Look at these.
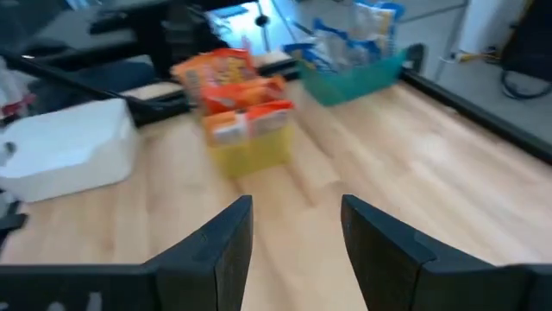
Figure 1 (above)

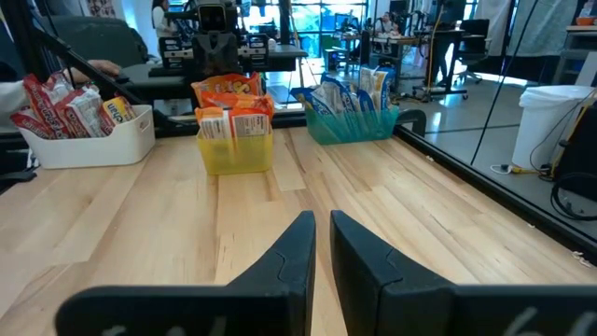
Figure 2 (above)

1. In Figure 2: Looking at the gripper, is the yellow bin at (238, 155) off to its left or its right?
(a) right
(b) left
(b)
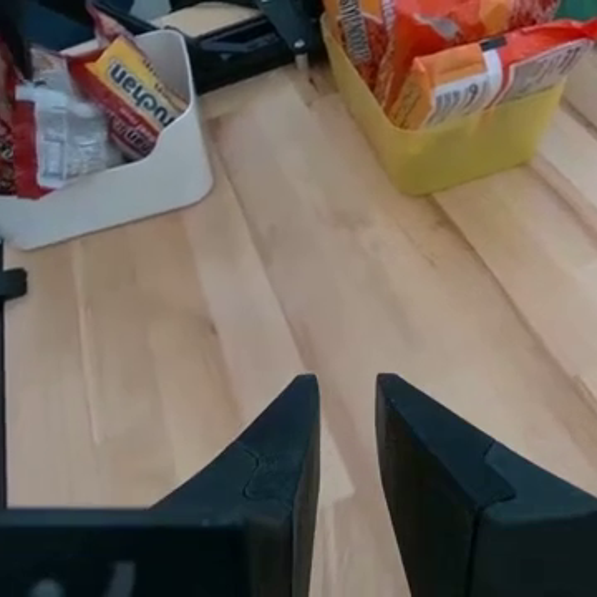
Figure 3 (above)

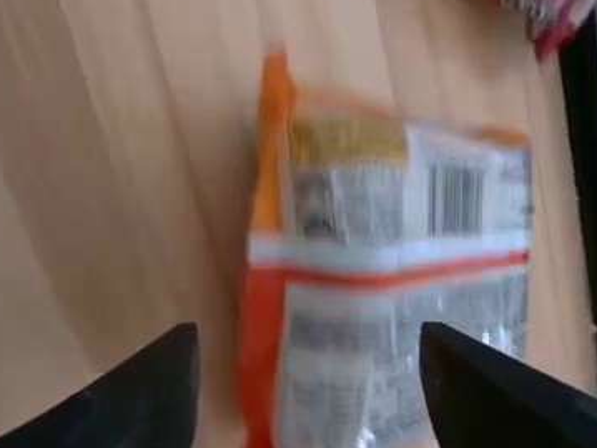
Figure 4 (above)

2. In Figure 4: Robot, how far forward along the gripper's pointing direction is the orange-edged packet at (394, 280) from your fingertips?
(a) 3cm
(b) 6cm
(a)
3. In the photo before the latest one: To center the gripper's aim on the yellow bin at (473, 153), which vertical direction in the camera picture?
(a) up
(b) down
(a)
